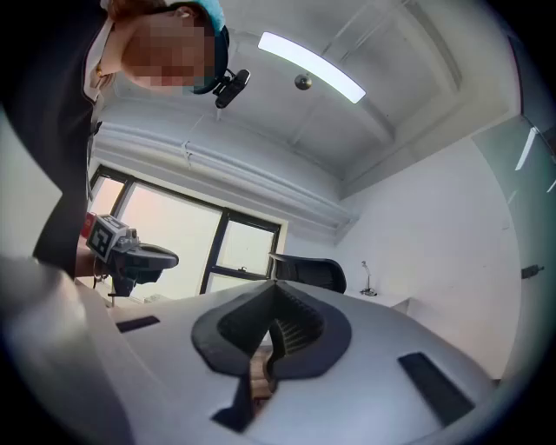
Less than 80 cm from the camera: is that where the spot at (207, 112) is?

Nope

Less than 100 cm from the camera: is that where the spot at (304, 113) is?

Nope

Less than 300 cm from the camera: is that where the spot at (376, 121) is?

Yep

